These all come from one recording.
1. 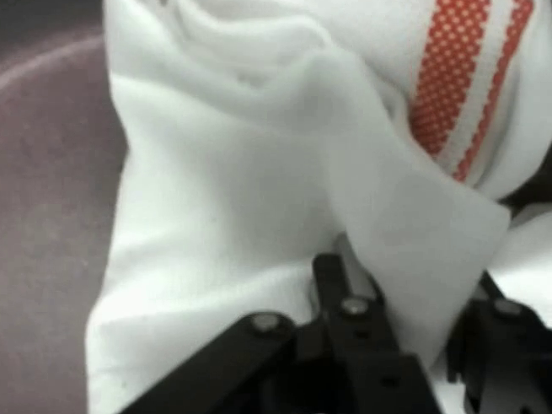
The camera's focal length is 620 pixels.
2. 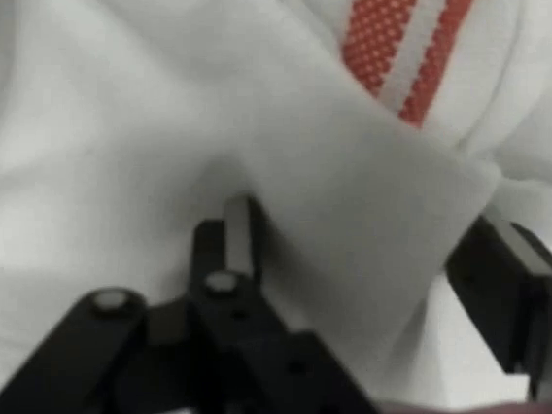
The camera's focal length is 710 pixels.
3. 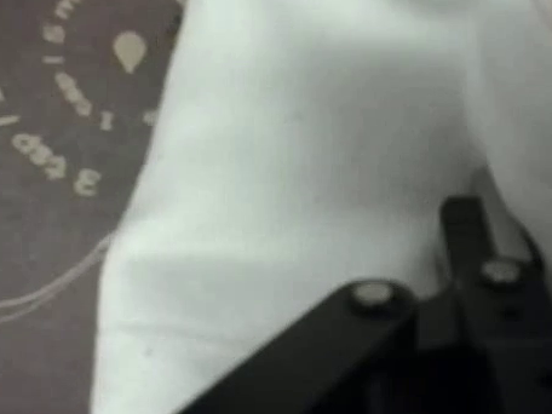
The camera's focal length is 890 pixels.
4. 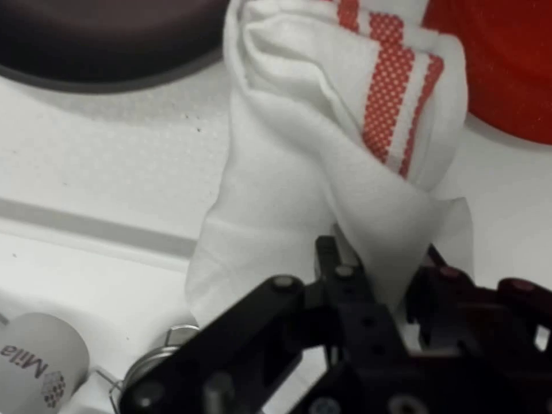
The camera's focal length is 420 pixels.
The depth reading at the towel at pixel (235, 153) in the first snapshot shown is 14.8 cm.
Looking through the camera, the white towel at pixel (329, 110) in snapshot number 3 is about 15.0 cm away.
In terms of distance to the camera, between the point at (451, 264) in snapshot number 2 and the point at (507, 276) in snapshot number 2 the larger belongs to the point at (451, 264) in snapshot number 2.
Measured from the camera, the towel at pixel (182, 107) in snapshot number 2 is 14.6 cm away.
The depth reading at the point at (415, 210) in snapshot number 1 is 13.4 cm.
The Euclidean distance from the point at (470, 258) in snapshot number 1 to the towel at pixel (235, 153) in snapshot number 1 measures 5.9 cm.
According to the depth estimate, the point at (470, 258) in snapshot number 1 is 13.4 cm from the camera.
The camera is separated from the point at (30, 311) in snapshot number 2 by 15.4 cm.
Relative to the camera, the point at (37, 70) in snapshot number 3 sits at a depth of 18.4 cm.
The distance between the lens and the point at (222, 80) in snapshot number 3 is 15.4 cm.
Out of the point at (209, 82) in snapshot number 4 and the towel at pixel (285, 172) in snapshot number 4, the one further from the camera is the point at (209, 82) in snapshot number 4.
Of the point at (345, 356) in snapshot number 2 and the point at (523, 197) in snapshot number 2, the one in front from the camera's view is the point at (345, 356) in snapshot number 2.
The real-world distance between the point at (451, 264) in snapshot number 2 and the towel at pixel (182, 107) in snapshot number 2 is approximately 7.8 cm.
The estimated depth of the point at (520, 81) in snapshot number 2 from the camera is 15.1 cm.
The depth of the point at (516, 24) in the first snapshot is 14.2 cm.
